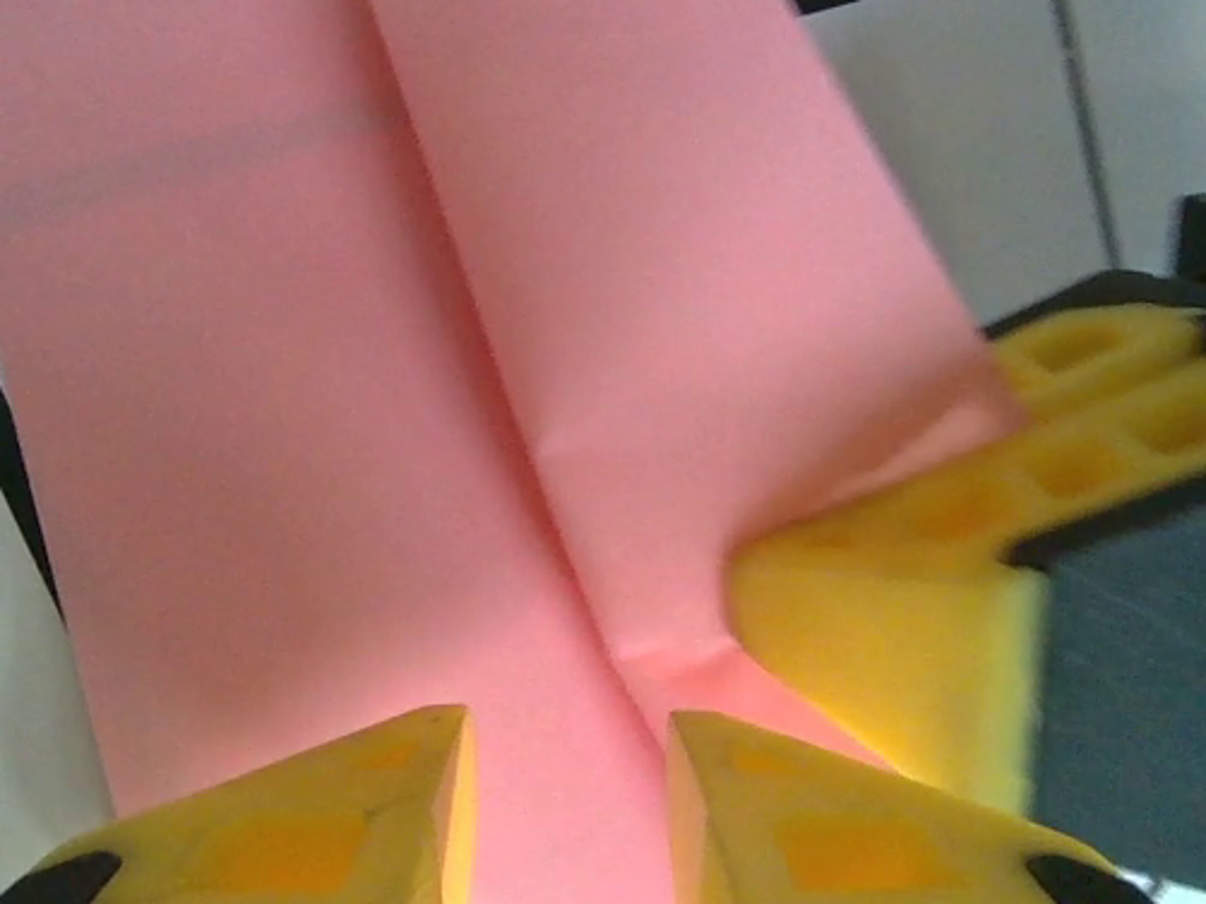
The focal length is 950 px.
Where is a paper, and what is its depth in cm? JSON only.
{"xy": [347, 393], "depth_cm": 11.6}
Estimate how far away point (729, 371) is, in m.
0.111
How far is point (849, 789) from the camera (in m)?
0.073
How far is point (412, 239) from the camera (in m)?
0.119
